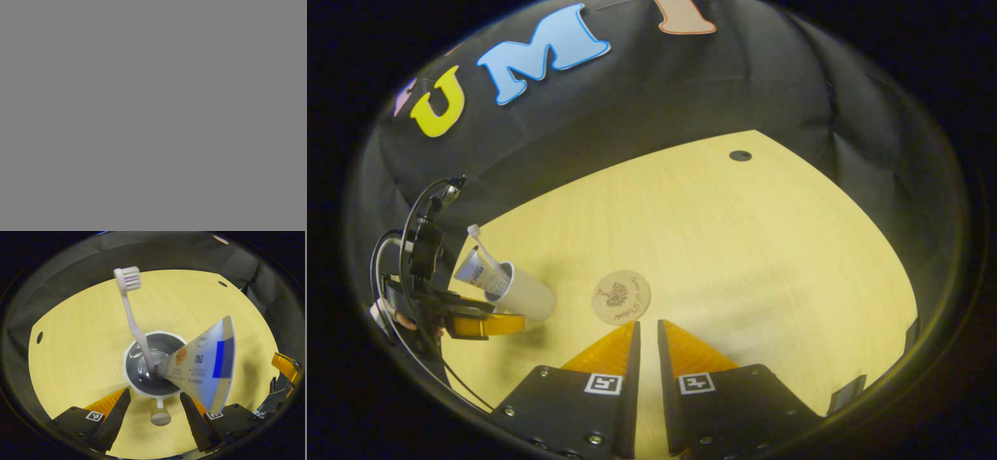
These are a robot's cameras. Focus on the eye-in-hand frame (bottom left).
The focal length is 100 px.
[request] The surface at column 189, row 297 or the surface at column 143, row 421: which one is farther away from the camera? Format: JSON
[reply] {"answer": "surface at column 189, row 297"}
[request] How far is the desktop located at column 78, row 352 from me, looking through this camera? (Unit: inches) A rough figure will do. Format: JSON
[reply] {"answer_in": 8}
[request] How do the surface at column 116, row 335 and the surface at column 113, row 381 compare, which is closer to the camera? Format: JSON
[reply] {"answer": "surface at column 113, row 381"}
